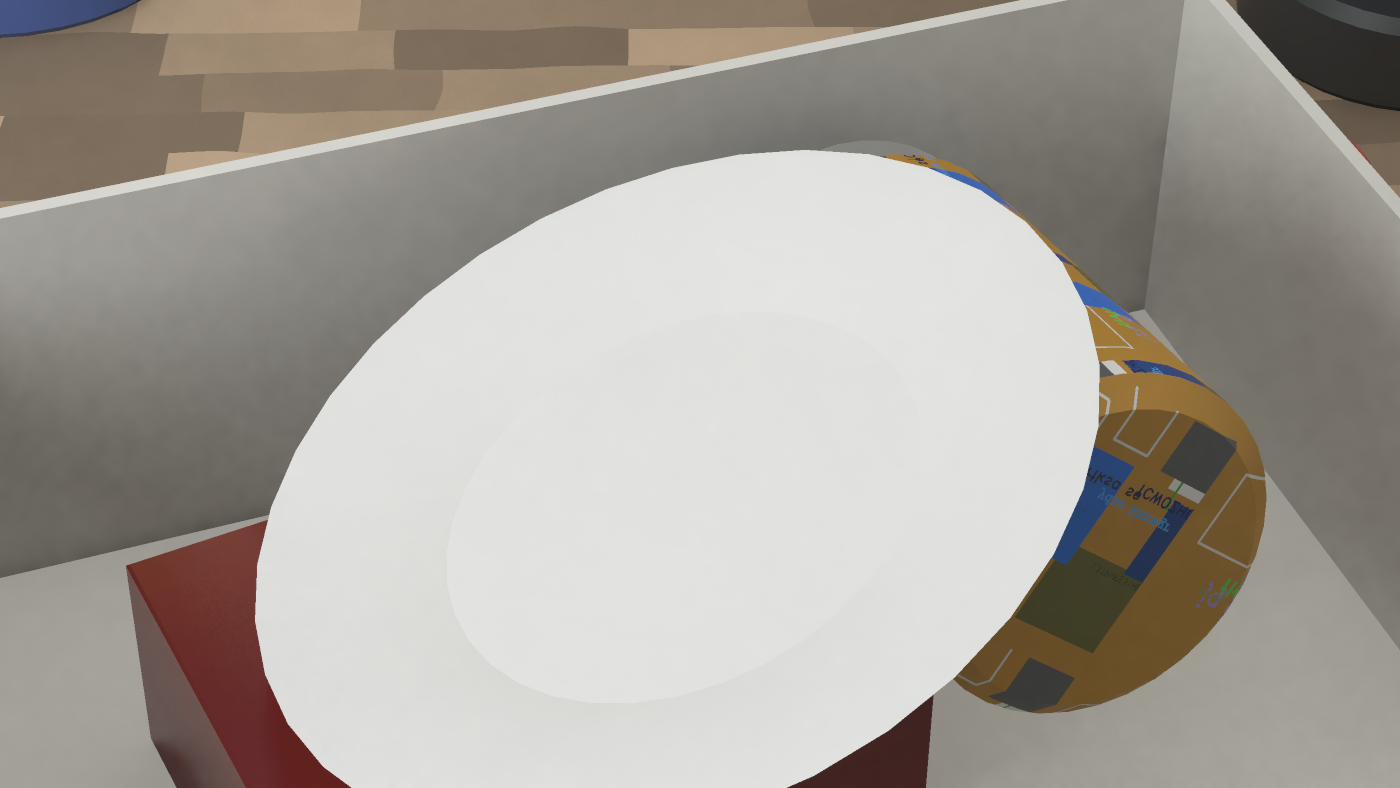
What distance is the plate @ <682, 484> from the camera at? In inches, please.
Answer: 28.8in
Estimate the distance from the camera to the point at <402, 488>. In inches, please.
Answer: 29.8in
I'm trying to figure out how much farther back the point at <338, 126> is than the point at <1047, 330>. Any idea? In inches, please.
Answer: 12.2in
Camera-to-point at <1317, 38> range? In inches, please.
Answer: 40.5in
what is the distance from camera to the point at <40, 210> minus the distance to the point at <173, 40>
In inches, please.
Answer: -10.5in
